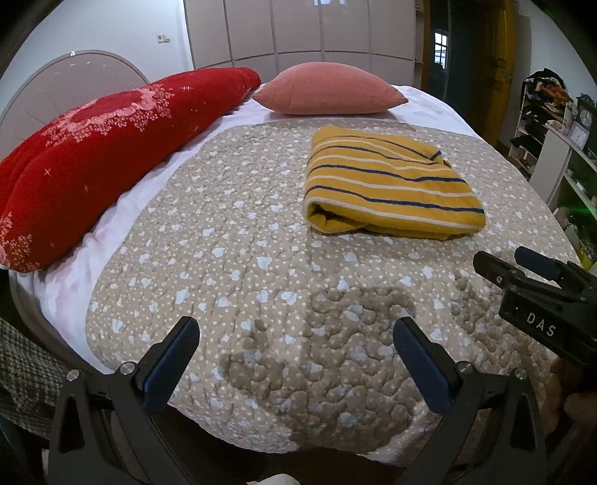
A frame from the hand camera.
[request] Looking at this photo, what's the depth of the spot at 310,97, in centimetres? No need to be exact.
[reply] ~50 centimetres
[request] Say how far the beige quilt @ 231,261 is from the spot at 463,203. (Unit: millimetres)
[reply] ~273 millimetres
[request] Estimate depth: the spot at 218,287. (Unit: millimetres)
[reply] ~215 millimetres
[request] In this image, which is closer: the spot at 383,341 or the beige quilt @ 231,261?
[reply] the spot at 383,341
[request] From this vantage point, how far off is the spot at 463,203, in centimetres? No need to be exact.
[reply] ~21 centimetres
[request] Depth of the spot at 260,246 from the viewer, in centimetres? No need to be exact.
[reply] ~25 centimetres
